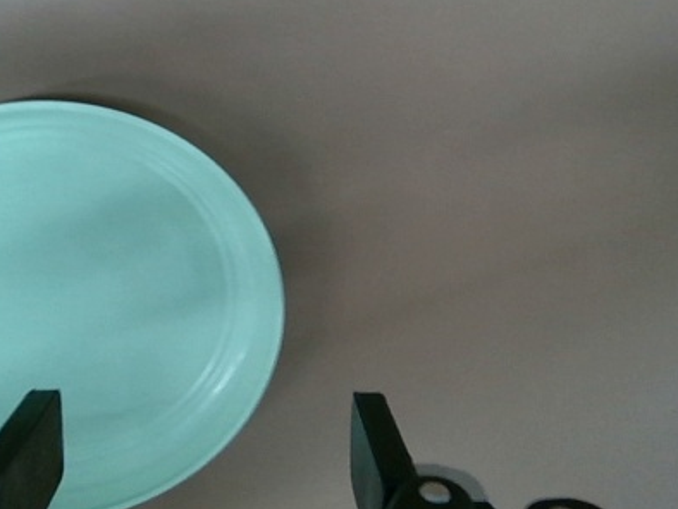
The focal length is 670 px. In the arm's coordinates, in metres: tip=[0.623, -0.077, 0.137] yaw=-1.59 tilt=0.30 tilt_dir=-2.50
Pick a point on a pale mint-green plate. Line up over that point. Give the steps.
Pale mint-green plate: at (23, 246)
Where the gripper would land: (163, 212)
Offset right in the image ~ -0.061 m
Offset up in the image ~ -0.010 m
Image right, in the arm's axes = (cos(yaw), sin(yaw)) = (cos(-1.59), sin(-1.59)) = (-0.019, -1.000)
Image up, in the arm's axes = (-sin(yaw), cos(yaw)) = (1.000, -0.019)
Move = offset right * image right + offset up * image up = -0.061 * (-0.019, -1.000) + (-0.010) * (1.000, -0.019) = (-0.009, 0.061) m
Target = tip + move = (0.623, -0.077) + (-0.009, 0.061) = (0.614, -0.016) m
Length of the move = sqrt((-0.009)**2 + 0.061**2) = 0.062 m
Already lined up (within 0.02 m)? 0.062 >= 0.02, so no
